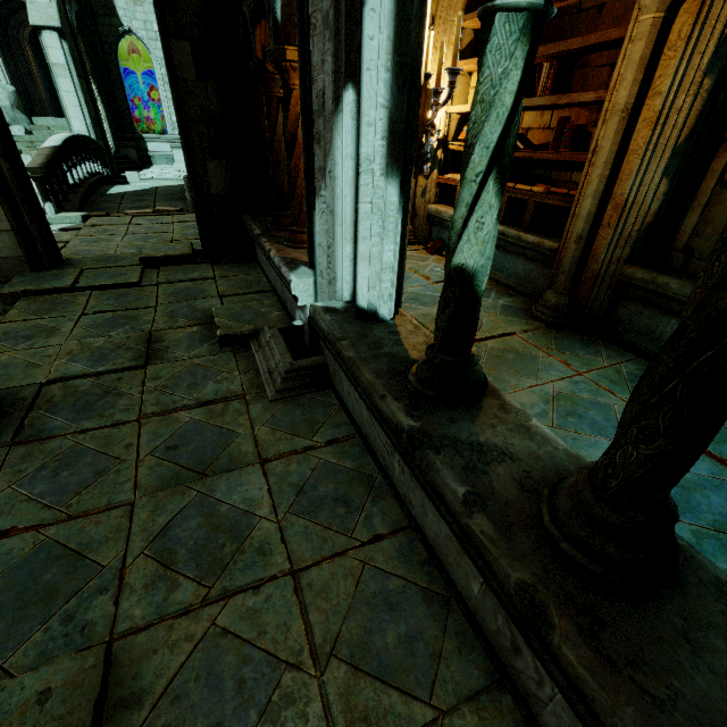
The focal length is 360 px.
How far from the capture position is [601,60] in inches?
172

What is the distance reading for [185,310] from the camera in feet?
14.9

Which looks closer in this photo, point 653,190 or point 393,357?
point 393,357

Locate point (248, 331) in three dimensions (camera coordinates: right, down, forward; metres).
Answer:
(-1.22, -0.34, 3.86)

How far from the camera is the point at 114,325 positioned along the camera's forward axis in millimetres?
4199

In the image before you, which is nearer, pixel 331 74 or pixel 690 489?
pixel 331 74

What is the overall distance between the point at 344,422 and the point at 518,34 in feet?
7.79

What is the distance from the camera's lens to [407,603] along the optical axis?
1.80 meters

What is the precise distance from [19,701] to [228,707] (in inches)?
32.0

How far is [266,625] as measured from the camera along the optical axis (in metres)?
1.70

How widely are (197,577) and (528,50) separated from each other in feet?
8.71

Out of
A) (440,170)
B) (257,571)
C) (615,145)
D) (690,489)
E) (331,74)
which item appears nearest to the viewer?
(257,571)

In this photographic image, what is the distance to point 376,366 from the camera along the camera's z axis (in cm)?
218

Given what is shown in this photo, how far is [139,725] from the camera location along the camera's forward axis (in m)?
1.40

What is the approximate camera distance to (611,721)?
2.94ft

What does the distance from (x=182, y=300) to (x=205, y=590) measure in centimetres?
402

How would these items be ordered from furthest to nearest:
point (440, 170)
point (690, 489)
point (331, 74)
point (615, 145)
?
point (440, 170), point (615, 145), point (690, 489), point (331, 74)

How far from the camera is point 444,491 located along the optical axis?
4.79ft

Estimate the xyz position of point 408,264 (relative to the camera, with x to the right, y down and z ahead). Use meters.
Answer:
(0.82, -1.81, 6.64)

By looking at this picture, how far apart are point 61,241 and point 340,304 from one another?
742 centimetres

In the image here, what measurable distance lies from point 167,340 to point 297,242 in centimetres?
182

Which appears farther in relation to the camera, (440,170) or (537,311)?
(440,170)

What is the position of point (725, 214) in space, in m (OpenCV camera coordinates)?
(3.53, -1.46, 3.55)
